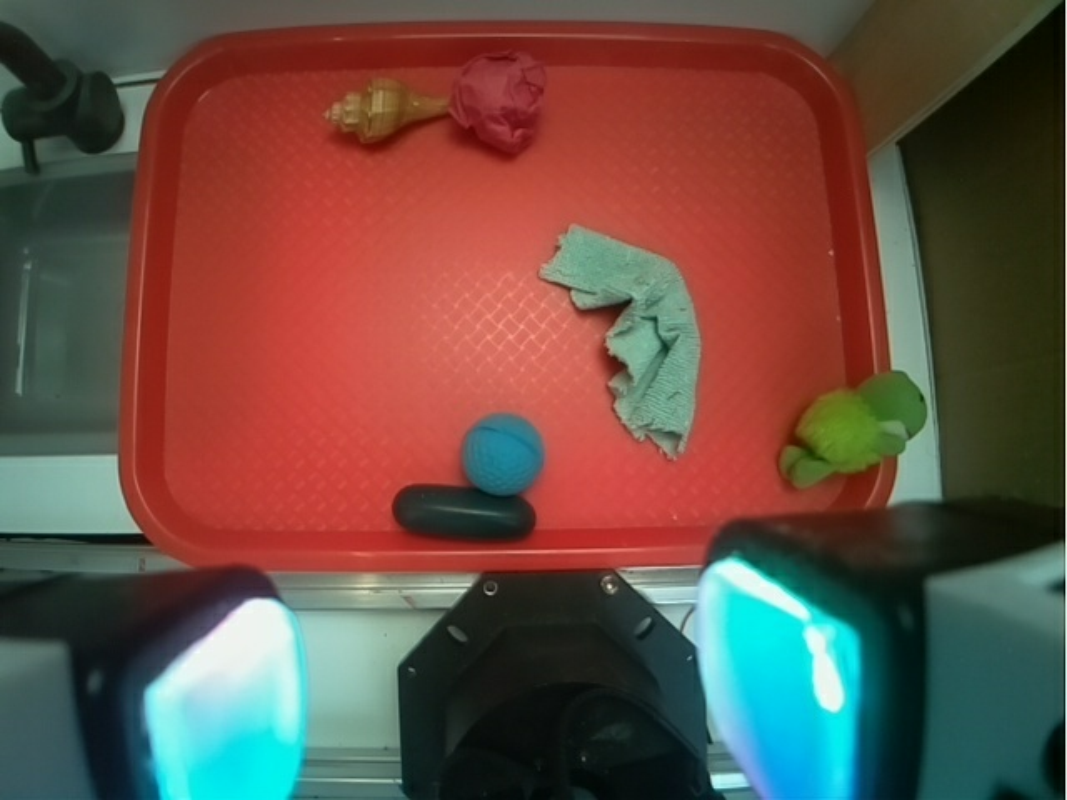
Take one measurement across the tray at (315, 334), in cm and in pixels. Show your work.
Real span ≈ 40.6 cm
Opposite edges: (127, 302), (879, 290)
Span in the image = √((879 - 127)² + (302 - 290)²) = 752 px
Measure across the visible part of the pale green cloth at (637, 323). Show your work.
Real span ≈ 11.8 cm
Opposite edges: (584, 226), (691, 421)
Span in the image = √((691 - 584)² + (421 - 226)²) = 222 px
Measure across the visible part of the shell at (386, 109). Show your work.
Real span ≈ 2.7 cm
Opposite edges: (375, 81), (396, 132)
Span in the image = √((396 - 375)² + (132 - 81)²) = 55 px
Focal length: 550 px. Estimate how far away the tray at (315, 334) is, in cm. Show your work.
Distance = focal length · real span / span in the image = 550 · 40.6 / 752 = 29.7 cm
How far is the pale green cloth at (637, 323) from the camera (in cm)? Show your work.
Distance = focal length · real span / span in the image = 550 · 11.8 / 222 = 29.2 cm
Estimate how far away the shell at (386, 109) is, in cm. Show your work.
Distance = focal length · real span / span in the image = 550 · 2.7 / 55 = 27.0 cm
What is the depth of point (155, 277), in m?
0.288
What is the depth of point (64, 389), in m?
0.292
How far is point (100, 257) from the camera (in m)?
0.299
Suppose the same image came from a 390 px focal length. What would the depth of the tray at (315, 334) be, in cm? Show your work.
Distance = focal length · real span / span in the image = 390 · 40.6 / 752 = 21.1 cm
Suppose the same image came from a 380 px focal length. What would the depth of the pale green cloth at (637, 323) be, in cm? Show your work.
Distance = focal length · real span / span in the image = 380 · 11.8 / 222 = 20.2 cm
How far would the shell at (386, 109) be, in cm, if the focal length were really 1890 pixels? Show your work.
Distance = focal length · real span / span in the image = 1890 · 2.7 / 55 = 92.8 cm
